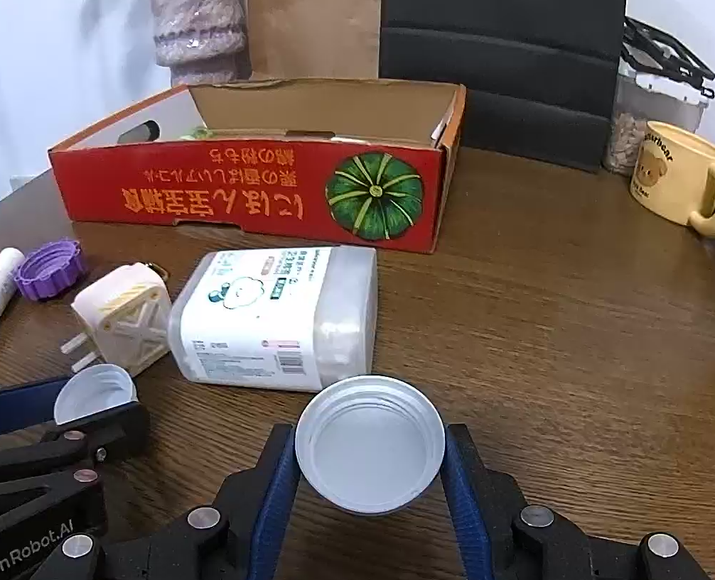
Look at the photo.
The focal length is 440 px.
So which is further, the spot at (477, 245) or the spot at (592, 515)?
The spot at (477, 245).
The spot at (592, 515) and the spot at (160, 215): distance? Answer in metres.
About 0.326 meters.
Hey, which is nearer the camera, the spot at (119, 9) or the spot at (160, 215)?
The spot at (160, 215).
I want to know how far the spot at (270, 183) is from the camera. Answer in metres.
About 0.264 meters.
Estimate how far from the lens the spot at (423, 253) is. Answer in metres.
About 0.270 meters.
What's the 3D distance the spot at (423, 253) to the spot at (618, 255)? Answer in metres.
About 0.148 meters.
For this image, determine the depth of the spot at (618, 255). Answer in metres.
About 0.275 meters.
